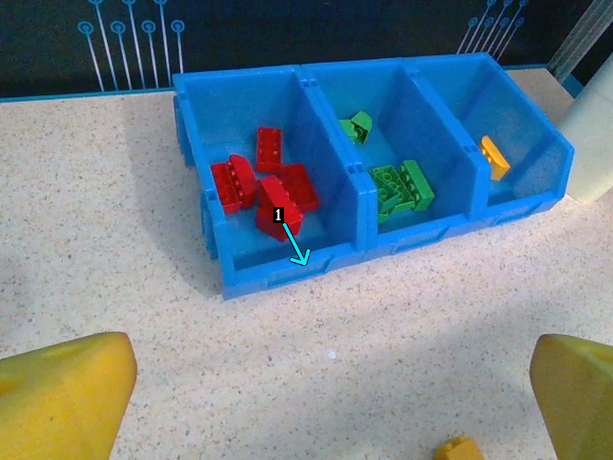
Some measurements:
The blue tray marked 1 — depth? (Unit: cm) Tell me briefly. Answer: Looks like 41.4 cm.
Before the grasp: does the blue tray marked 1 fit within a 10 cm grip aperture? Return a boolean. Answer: false
